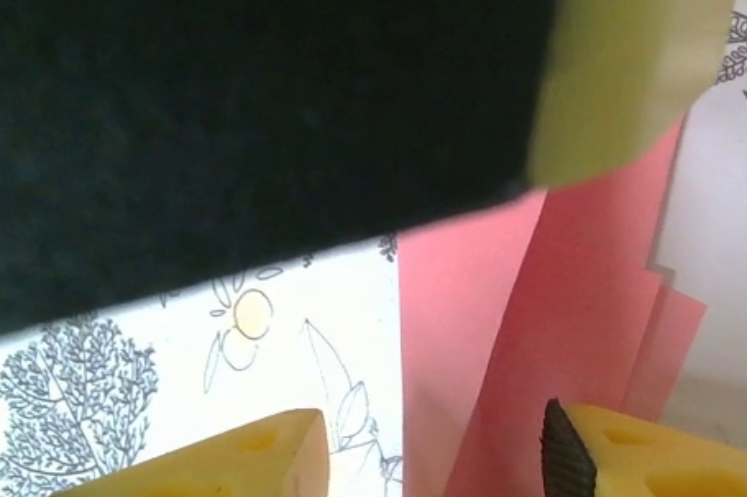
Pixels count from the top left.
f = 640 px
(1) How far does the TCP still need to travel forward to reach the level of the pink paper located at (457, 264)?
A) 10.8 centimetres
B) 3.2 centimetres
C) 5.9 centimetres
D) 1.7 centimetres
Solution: B
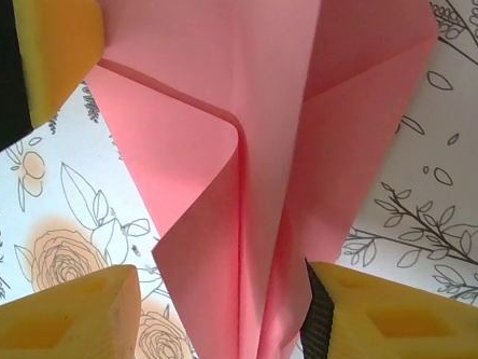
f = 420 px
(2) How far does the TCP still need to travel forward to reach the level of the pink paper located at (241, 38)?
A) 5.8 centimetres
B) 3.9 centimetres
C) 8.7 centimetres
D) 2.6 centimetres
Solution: B
